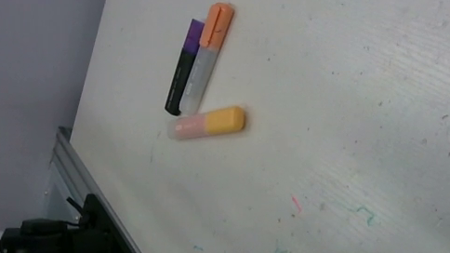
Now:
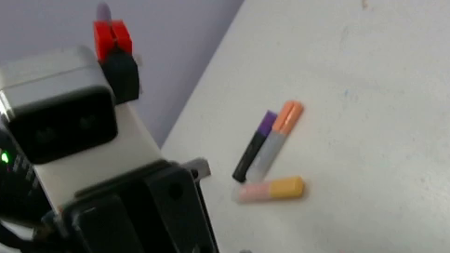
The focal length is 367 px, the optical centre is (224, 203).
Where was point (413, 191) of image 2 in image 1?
[369, 118]
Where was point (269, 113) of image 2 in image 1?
[194, 22]
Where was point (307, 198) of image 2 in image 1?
[249, 131]
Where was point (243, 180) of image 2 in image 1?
[177, 113]
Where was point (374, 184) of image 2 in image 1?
[324, 111]
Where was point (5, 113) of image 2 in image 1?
moved
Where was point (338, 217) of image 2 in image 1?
[286, 154]
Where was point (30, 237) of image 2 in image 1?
moved
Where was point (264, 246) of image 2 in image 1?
[211, 191]
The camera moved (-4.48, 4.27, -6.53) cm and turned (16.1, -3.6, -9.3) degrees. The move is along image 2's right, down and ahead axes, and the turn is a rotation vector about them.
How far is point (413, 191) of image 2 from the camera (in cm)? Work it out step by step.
In image 1: (369, 118)
Lens distortion: small
Corrected for the turn = (369, 118) rotated by (-16.1, 3.6, 9.3) degrees = (397, 248)
Parallax in y = 248 − 191 = 57 px
Pixels from centre = 248 − 203 = 45 px
Depth = (focal length × move down − pixels from centre × move ahead) / parallax = (367 × 4.27 − 45 × (-6.53)) / 57 = (1567.09 − (-293.85)) / 57 = 1860.94 / 57 = 32.6 cm
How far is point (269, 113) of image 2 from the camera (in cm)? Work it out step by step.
In image 1: (194, 22)
Lens distortion: small
Corrected for the turn = (194, 22) rotated by (-16.1, 3.6, 9.3) degrees = (238, 137)
Parallax in x = 238 − 269 = -31 px
Pixels from centre = 238 − 224 = 14 px
Depth = (focal length × move right − pixels from centre × move ahead) / parallax = (367 × (-4.48) − 14 × (-6.53)) / (-31) = (-1644.16 − (-91.42)) / (-31) = -1552.74 / (-31) = 50.1 cm
